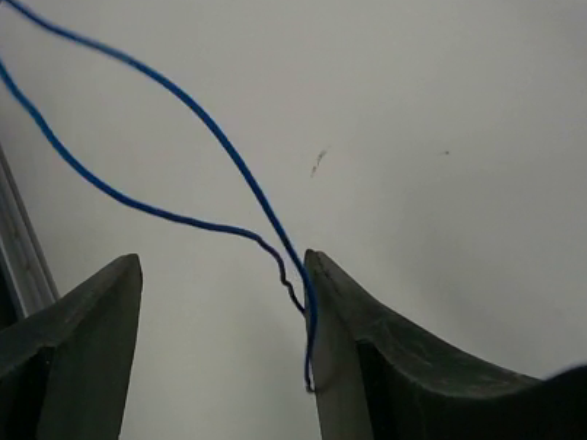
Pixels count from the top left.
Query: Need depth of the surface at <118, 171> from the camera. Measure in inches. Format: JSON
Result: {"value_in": 14.0}
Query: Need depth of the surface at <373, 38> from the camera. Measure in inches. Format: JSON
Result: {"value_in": 10.0}
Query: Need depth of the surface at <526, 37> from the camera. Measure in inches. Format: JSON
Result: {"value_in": 8.4}
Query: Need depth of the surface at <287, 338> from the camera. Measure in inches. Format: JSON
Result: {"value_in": 10.0}
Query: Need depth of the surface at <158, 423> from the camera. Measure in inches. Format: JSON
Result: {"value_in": 11.5}
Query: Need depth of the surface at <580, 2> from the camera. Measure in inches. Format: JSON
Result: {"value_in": 8.0}
